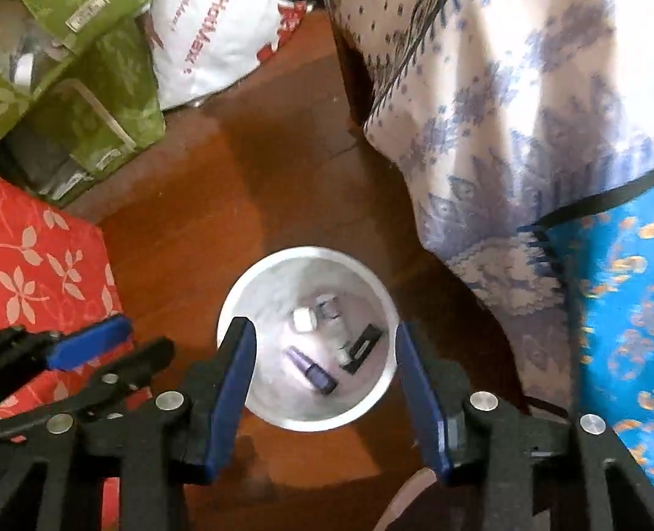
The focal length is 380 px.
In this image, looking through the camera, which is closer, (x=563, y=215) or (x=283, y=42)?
(x=563, y=215)

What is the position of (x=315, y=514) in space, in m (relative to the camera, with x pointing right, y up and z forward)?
(-0.016, -0.390, 0.498)

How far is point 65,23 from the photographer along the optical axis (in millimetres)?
306

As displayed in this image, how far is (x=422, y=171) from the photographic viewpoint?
19.8 centimetres

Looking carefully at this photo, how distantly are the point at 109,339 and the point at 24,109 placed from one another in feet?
1.497

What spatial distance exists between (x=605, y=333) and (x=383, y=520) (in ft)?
1.515

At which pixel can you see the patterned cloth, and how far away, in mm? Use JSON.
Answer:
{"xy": [547, 46], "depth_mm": 112}

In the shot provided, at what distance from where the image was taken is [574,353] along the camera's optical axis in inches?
5.91

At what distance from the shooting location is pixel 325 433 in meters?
0.524

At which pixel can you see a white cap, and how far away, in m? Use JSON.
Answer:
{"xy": [305, 317], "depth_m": 0.517}

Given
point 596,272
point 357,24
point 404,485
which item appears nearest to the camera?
point 596,272

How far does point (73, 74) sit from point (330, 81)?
1.543 feet

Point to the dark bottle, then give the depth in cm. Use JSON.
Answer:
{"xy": [311, 372], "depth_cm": 50.8}

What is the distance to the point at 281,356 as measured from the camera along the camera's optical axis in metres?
0.523

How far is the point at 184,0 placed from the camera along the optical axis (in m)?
0.518

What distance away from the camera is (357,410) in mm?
341

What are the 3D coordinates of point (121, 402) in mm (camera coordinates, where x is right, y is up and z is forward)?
(-88, -60, 138)

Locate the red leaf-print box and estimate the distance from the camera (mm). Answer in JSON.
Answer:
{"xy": [38, 260], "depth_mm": 438}

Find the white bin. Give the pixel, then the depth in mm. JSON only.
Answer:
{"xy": [246, 297], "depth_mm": 402}

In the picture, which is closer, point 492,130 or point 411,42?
point 492,130

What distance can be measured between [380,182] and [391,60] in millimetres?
393

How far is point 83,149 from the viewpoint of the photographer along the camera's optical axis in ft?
1.979
